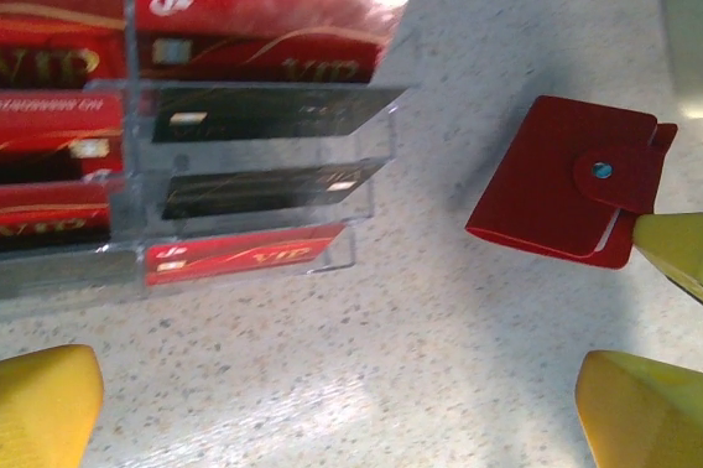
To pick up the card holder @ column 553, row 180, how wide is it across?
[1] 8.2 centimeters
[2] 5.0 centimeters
1
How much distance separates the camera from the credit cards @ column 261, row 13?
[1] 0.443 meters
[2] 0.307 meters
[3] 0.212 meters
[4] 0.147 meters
4
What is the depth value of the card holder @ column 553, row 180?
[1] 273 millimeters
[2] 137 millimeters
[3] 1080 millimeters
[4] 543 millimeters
1
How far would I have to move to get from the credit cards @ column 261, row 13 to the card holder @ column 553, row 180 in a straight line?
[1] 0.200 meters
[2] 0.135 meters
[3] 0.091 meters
1
